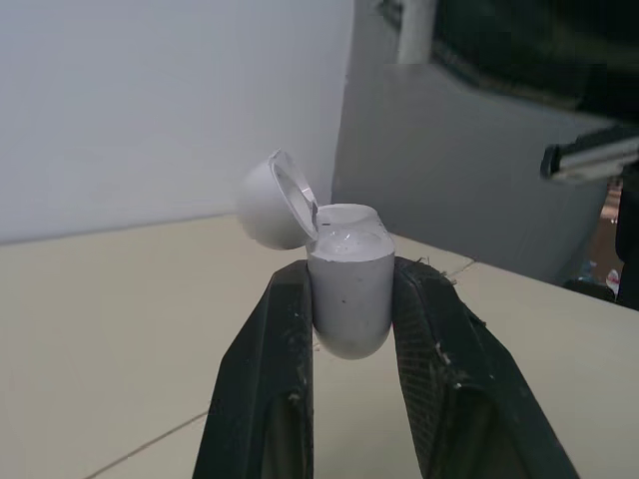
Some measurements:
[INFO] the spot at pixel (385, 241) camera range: 3 inches.
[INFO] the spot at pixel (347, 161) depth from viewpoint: 35 inches.
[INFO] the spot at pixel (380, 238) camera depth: 3 inches.
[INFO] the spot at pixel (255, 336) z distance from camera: 3 inches.
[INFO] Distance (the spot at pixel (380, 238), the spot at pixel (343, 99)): 33 inches.
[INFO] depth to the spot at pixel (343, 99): 34 inches.
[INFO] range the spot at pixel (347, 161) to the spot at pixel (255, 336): 33 inches.
